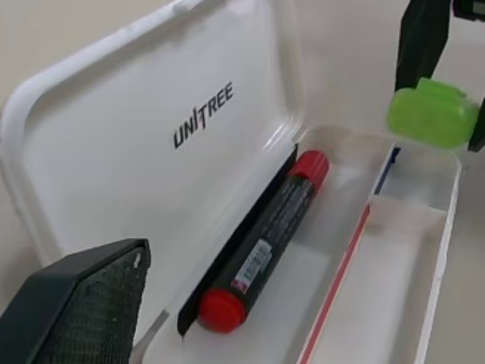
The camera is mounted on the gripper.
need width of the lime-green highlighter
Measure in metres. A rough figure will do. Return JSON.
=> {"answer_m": 0.03}
